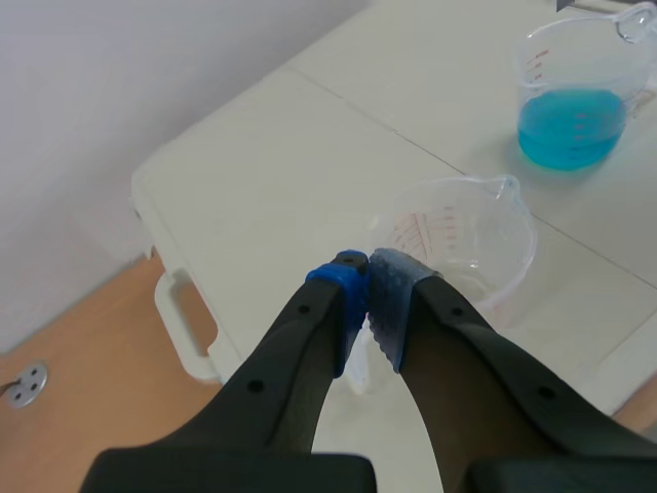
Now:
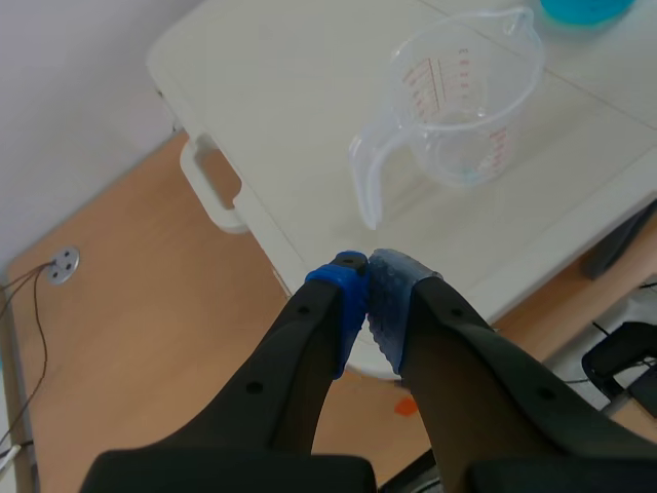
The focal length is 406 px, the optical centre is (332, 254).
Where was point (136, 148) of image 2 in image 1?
[119, 257]
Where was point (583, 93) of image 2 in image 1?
[575, 242]
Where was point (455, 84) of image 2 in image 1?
[442, 236]
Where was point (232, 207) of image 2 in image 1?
[206, 355]
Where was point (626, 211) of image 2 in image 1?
[642, 383]
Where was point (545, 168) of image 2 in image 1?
[545, 327]
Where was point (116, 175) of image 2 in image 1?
[97, 284]
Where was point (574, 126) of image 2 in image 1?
[570, 279]
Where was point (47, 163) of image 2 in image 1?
[24, 276]
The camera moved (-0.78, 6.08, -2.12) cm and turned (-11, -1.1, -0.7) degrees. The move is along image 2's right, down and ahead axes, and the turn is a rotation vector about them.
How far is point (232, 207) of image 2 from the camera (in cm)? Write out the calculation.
In image 1: (206, 355)
Lens distortion: small
Corrected for the turn = (206, 355) rotated by (11, 1.1, 0.7) degrees = (217, 273)
Disparity in y = 273 - 207 = 66 px
Pixels from centre = 273 - 254 = 19 px
Depth = (focal length · move down - pixels from centre · move ahead) / disparity = (406 · 6.08 - 19 · (-2.12)) / 66 = (2468.48 - (-40.28)) / 66 = 2508.76 / 66 = 38.0 cm
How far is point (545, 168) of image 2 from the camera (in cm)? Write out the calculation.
In image 1: (545, 327)
Lens distortion: small
Corrected for the turn = (545, 327) rotated by (11, 1.1, 0.7) degrees = (551, 251)
Disparity in y = 251 - 168 = 83 px
Pixels from centre = 251 - 254 = -3 px
Depth = (focal length · move down - pixels from centre · move ahead) / disparity = (406 · 6.08 - (-3) · (-2.12)) / 83 = (2468.48 - 6.36) / 83 = 2462.12 / 83 = 29.7 cm
